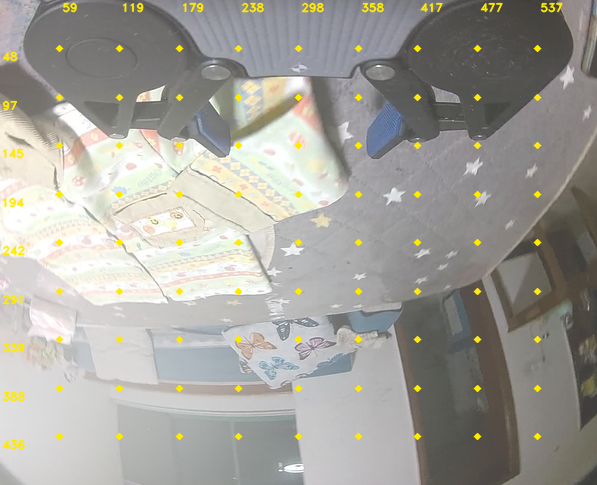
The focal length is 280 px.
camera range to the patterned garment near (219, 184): 0.202 m
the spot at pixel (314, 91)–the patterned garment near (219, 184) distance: 0.096 m
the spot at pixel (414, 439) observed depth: 1.494 m
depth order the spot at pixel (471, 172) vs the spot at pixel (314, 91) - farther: the spot at pixel (471, 172)
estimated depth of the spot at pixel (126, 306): 0.458 m
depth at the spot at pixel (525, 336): 1.689 m
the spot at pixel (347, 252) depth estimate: 0.355 m
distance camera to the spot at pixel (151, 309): 0.476 m
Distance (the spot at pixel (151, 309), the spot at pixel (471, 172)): 0.548 m
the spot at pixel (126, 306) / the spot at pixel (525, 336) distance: 2.617 m
